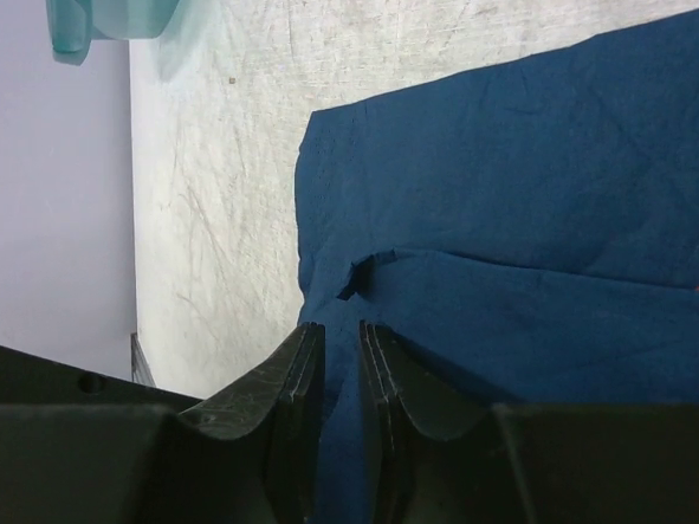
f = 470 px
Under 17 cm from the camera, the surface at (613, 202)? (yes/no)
yes

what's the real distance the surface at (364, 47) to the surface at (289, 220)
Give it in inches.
3.3 in

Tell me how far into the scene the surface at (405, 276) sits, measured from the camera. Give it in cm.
12.9 cm

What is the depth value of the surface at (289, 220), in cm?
21.3 cm

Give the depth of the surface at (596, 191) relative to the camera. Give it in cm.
8.7 cm

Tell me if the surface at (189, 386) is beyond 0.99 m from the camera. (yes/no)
no

